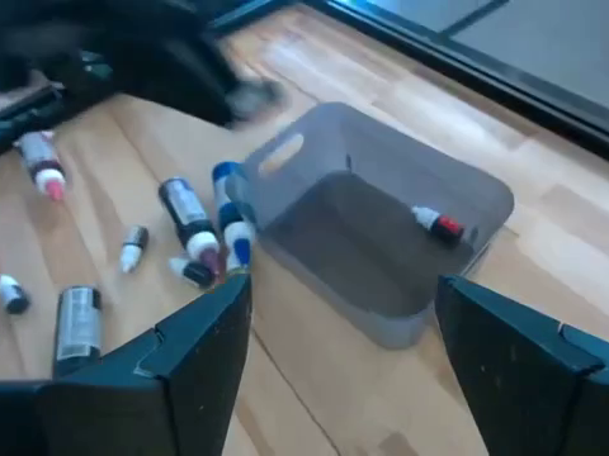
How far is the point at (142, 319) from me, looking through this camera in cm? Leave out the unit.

37.6

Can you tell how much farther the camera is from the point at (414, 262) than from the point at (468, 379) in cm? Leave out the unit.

26.7

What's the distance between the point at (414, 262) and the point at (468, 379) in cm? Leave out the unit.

27.4

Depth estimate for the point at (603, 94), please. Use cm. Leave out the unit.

157.8

